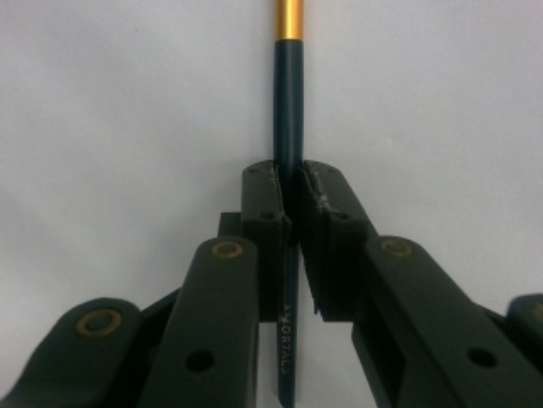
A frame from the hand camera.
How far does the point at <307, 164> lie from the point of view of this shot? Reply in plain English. Looks like 9.5 cm.
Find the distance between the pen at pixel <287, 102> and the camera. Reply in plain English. Looks like 9.6 cm.
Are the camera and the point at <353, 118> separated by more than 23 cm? nope
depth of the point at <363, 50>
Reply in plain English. The camera is 9.8 cm from the point at <363, 50>.
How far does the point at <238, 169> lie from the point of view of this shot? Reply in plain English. 10.4 cm from the camera.
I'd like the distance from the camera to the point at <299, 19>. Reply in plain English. Estimated at 9.4 cm.
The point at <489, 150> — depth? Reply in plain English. It's about 10.2 cm away.
